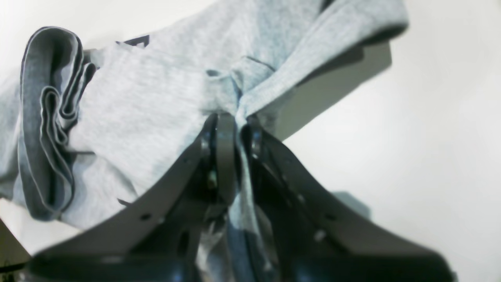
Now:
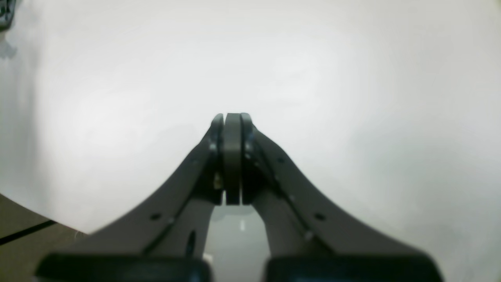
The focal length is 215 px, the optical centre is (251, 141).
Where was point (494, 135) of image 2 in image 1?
[438, 224]
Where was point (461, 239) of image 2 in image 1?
out of view
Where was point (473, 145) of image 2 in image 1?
[408, 235]
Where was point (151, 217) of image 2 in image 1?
on the gripper
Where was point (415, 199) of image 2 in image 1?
out of view
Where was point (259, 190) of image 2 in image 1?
on the gripper
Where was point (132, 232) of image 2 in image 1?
on the gripper
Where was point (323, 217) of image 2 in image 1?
on the gripper
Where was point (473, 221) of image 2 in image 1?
out of view
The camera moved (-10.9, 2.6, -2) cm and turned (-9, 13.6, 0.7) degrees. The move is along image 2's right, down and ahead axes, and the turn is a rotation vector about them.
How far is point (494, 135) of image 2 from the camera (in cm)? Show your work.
In image 1: (438, 224)
Lens distortion: too large to triangulate
Depth by eye ~ 15.1 cm
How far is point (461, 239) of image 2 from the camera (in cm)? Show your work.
In image 1: out of view, so can't triangulate
Depth by eye ~ 16.2 cm
